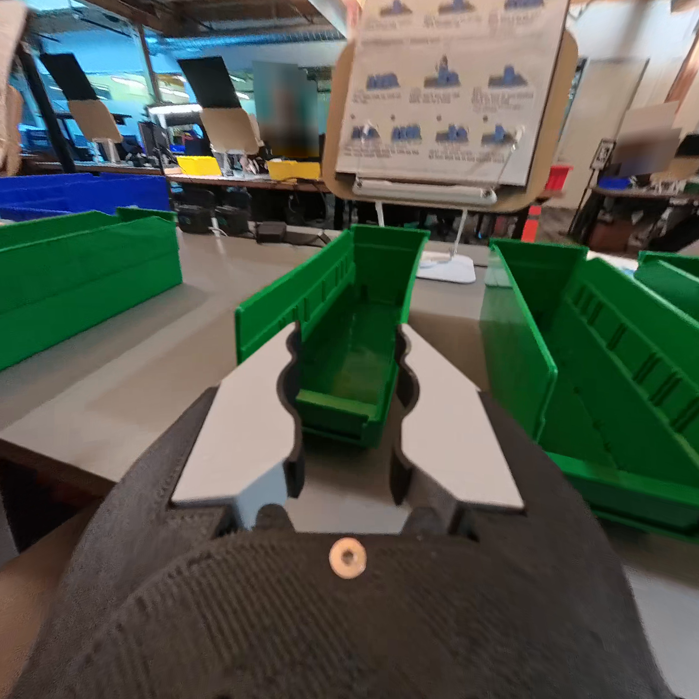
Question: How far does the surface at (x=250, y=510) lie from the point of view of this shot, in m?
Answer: Close to 0.064 m.

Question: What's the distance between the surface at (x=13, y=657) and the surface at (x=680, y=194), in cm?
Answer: Roughly 485.1 cm.

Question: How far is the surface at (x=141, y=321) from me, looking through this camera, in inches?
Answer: Roughly 14.7 in from the viewpoint.

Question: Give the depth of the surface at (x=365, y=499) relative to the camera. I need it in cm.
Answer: The surface at (x=365, y=499) sits about 19.2 cm away.

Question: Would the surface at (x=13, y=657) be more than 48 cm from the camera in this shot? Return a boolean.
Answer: false

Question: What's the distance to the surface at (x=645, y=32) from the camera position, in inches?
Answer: Somewhere near 186.4 in.

